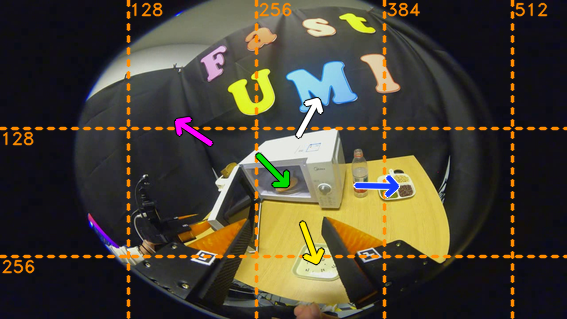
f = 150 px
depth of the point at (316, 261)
Looks like 0.311 meters.

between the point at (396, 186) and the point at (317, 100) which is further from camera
The point at (317, 100), by depth.

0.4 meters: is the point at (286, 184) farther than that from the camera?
yes

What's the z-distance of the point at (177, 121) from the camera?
Close to 0.786 meters.

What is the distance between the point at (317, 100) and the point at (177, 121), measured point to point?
About 0.978 meters, straight-line.

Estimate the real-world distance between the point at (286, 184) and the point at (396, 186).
0.495 meters

